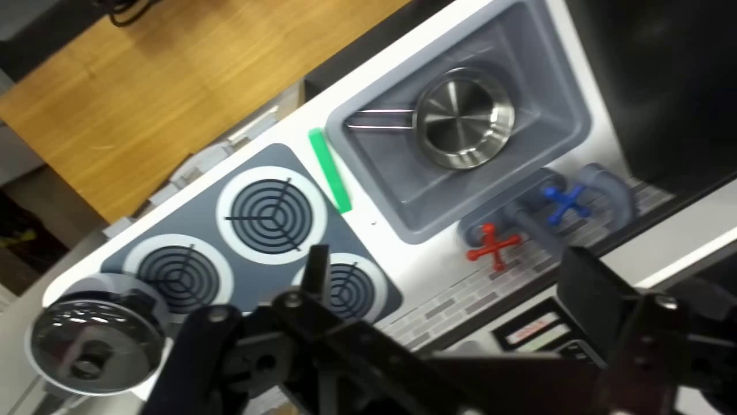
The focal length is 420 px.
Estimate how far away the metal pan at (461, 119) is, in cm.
50.3
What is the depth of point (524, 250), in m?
0.48
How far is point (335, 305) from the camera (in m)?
0.52
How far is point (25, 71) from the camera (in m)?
0.85
